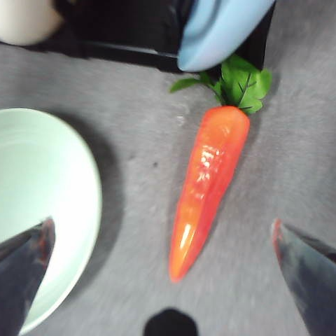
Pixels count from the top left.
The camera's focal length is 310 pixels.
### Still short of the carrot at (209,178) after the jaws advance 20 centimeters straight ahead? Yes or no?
no

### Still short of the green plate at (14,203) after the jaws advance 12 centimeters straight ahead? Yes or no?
yes

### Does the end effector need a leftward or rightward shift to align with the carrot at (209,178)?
Right, as far as I can tell.

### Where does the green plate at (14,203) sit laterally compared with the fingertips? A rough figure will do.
Maybe 14 centimeters to the left.

